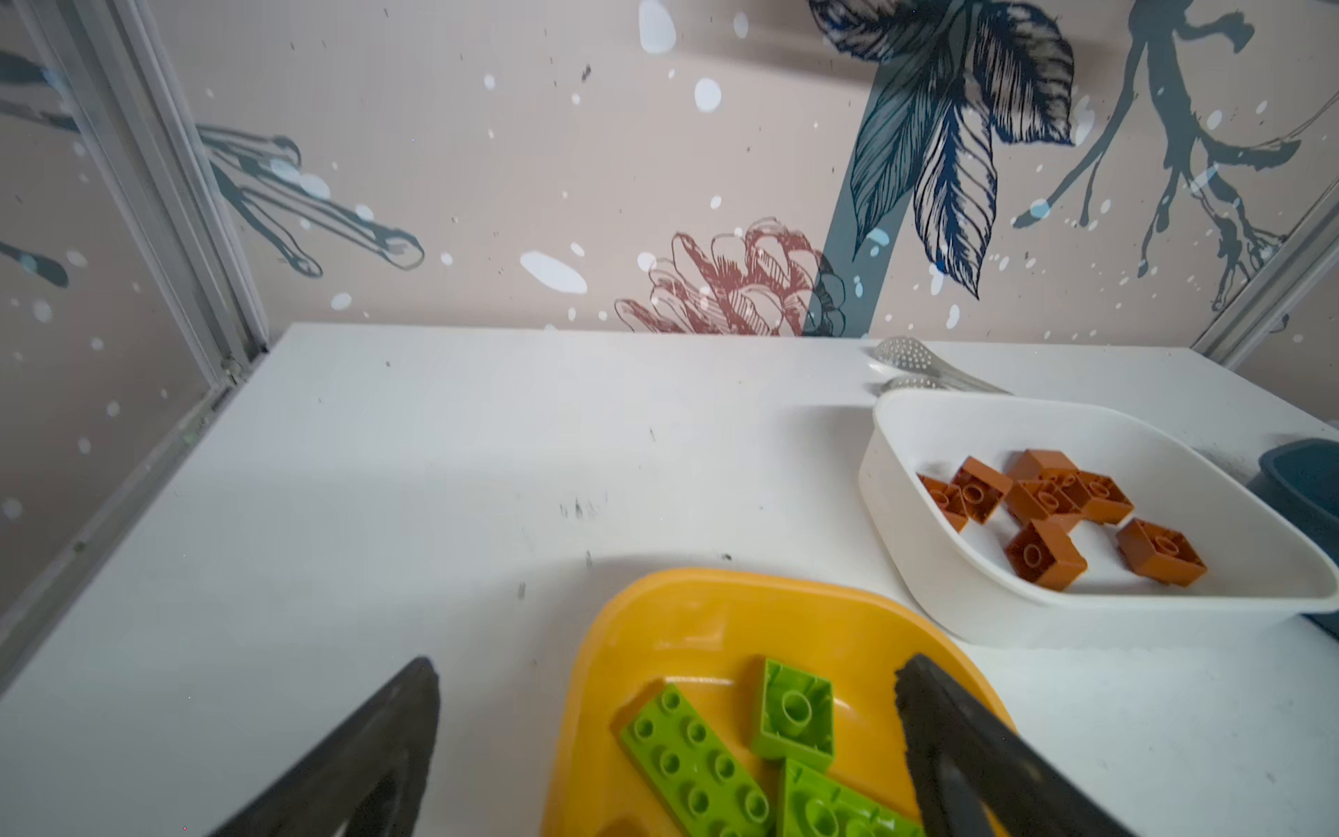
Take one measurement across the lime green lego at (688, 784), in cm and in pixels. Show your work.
Actual size ≈ 3.2 cm
Opposite edges: (665, 804), (729, 751)
Size in pixels = √((729 − 665)² + (804 − 751)²) = 83 px
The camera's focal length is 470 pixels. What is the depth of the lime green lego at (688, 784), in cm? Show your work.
Distance from the camera = focal length × actual size / size in pixels = 470 × 3.2 / 83 = 18.1 cm
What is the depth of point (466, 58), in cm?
35.2
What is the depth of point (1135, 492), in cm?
36.5
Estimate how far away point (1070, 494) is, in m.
0.360
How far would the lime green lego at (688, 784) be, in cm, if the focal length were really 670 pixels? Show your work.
Distance from the camera = focal length × actual size / size in pixels = 670 × 3.2 / 83 = 25.8 cm
